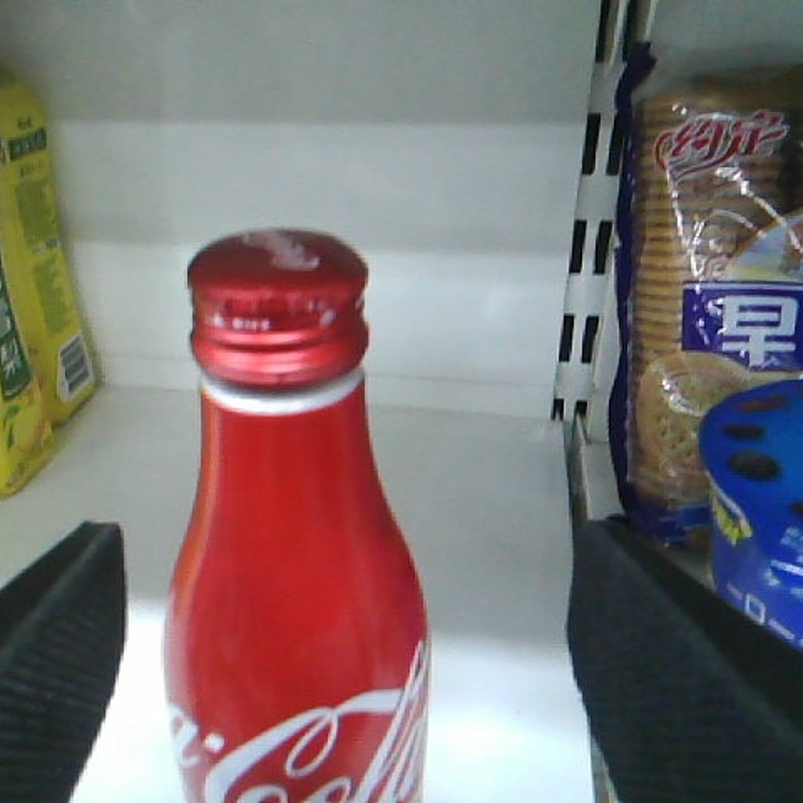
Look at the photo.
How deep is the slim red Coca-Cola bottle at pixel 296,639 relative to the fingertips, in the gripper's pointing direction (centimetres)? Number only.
0.9

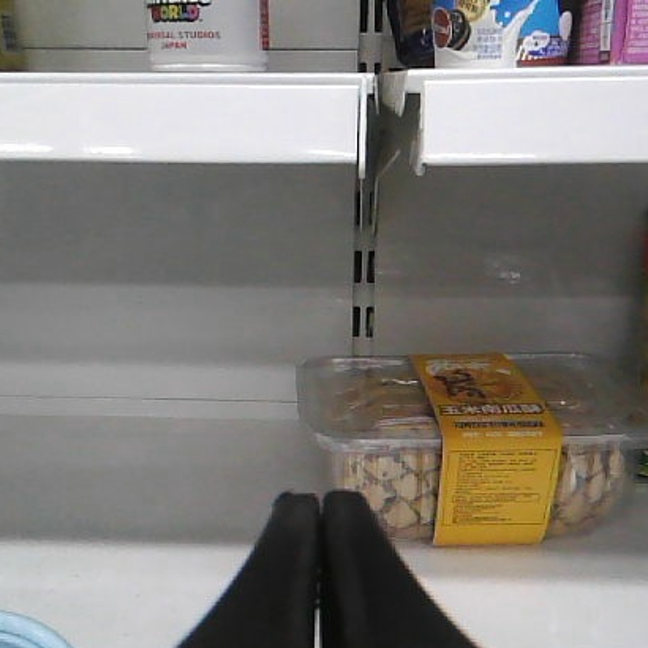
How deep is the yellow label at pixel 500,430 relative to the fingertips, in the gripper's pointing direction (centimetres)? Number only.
32.2

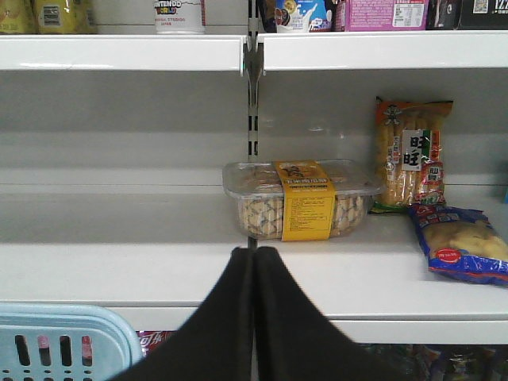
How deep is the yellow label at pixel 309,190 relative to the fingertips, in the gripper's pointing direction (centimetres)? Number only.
40.6

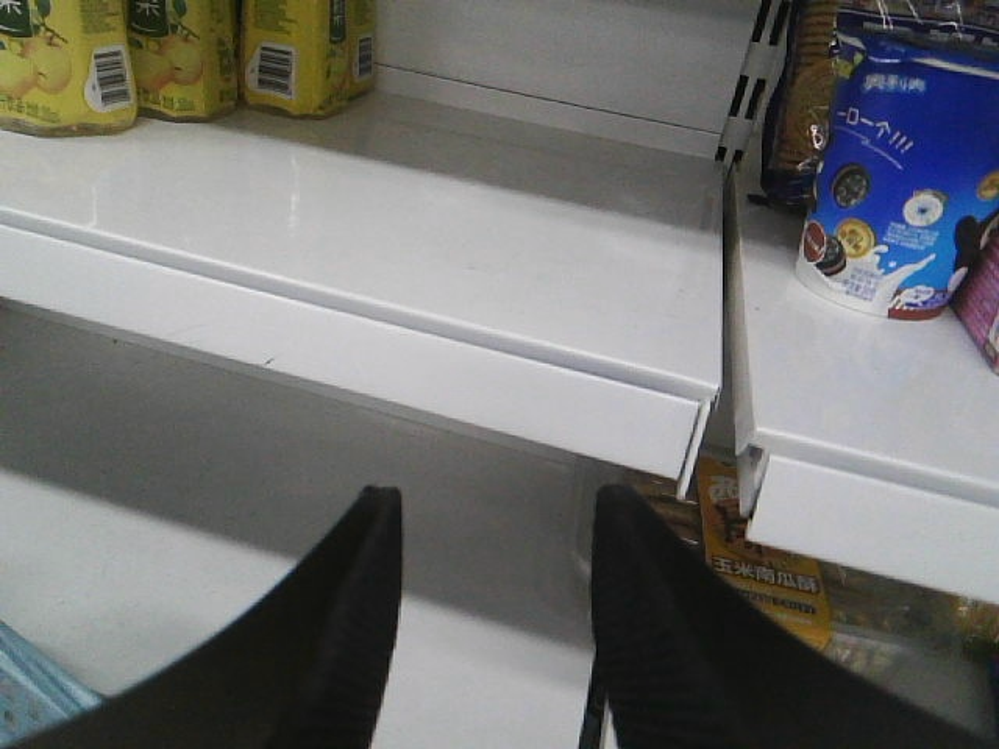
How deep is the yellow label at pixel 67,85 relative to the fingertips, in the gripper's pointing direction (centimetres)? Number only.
29.6

